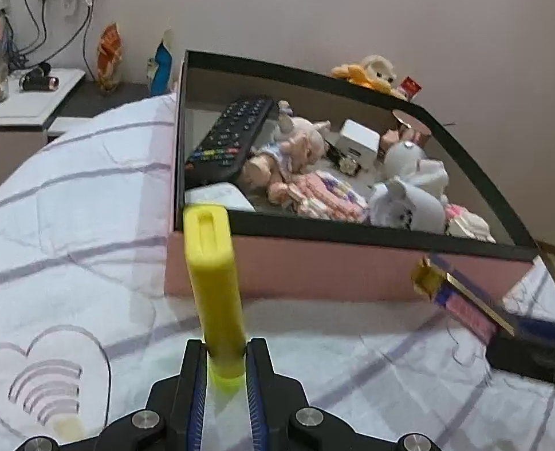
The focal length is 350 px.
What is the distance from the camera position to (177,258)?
15.7 centimetres

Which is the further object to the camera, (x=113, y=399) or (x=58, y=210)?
(x=58, y=210)

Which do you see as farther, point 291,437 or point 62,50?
point 62,50

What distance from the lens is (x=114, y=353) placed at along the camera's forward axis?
13.9 cm

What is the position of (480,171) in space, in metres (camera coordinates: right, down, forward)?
(0.200, -0.056, 0.304)

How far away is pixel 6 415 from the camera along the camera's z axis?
9.8 cm

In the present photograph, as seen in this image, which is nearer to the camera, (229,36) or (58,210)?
(58,210)

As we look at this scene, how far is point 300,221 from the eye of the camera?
0.160 m

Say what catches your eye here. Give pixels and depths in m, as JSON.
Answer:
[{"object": "yellow highlighter", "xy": [214, 284], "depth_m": 0.092}, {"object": "pink box", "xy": [287, 266], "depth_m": 0.176}, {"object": "remote", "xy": [230, 135], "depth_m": 0.265}]

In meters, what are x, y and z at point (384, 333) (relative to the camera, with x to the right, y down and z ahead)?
(0.066, 0.063, 0.200)

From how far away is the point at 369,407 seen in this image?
0.161m

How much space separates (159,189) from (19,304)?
4.78 inches

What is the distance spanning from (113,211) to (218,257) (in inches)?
5.67

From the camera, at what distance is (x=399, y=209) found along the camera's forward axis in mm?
224

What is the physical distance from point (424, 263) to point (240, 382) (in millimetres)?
103

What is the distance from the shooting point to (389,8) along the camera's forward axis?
100.8 cm

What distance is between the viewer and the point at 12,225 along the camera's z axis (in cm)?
16.8
